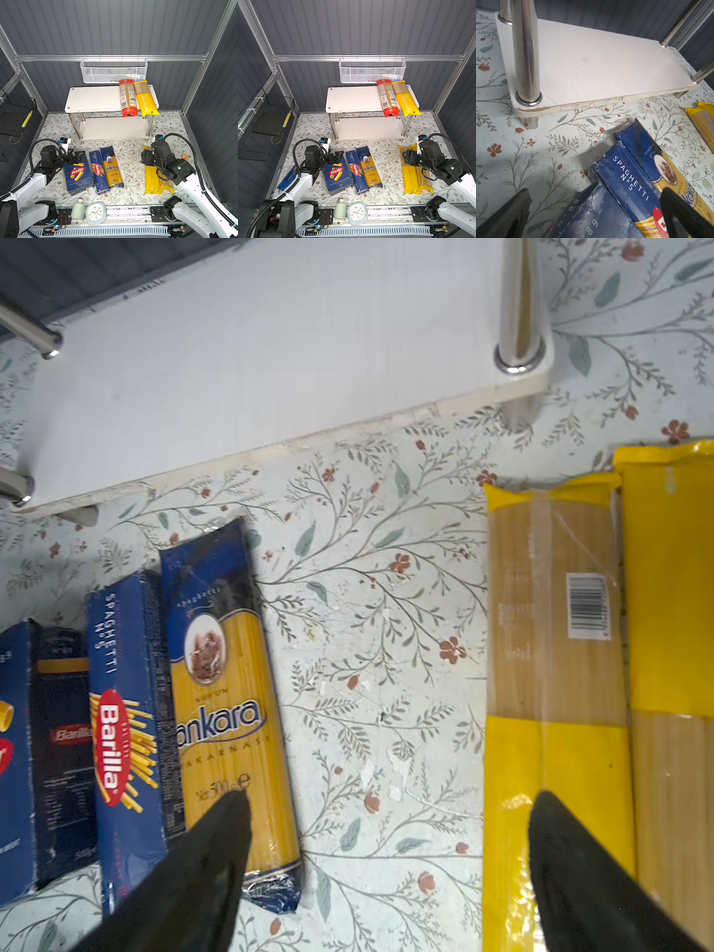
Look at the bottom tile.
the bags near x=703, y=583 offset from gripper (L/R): Right: 17.8 cm.
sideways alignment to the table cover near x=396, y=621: Right: 0.8 cm.
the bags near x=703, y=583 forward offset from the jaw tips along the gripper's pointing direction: 13.6 cm.
